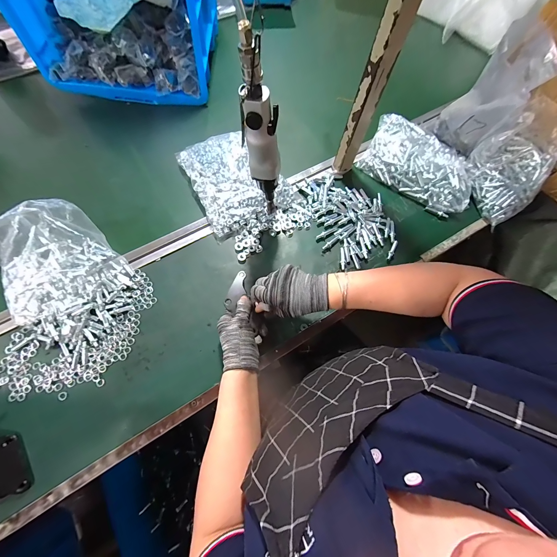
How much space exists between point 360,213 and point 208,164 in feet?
1.137

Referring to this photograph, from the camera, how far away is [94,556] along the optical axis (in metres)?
0.770

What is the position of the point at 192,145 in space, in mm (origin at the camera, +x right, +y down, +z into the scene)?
(-200, -308, 604)

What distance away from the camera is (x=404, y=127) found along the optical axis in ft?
2.044

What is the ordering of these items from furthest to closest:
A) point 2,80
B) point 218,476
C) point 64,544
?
1. point 2,80
2. point 64,544
3. point 218,476

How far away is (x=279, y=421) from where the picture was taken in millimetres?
317

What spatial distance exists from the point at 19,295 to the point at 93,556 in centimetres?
85.6

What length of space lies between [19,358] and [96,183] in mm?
369

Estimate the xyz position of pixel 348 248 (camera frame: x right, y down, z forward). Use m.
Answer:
(0.145, -0.062, 0.545)

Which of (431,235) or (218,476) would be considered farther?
(431,235)

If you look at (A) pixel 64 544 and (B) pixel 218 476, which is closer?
(B) pixel 218 476

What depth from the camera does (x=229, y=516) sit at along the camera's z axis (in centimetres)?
29.7

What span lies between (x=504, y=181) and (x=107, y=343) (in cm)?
85.3

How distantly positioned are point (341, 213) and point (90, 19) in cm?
66.1

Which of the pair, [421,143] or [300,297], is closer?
[300,297]

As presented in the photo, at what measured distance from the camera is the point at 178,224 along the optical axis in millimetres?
544

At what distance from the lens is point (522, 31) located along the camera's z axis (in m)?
0.494

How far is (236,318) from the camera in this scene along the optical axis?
0.418m

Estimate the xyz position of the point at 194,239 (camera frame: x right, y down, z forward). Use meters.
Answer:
(-0.175, -0.082, 0.540)

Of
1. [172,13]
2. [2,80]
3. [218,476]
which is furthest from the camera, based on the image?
[2,80]

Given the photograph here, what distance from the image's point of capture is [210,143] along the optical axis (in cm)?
59.2

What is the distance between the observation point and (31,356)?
0.445 metres

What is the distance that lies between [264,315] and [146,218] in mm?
330
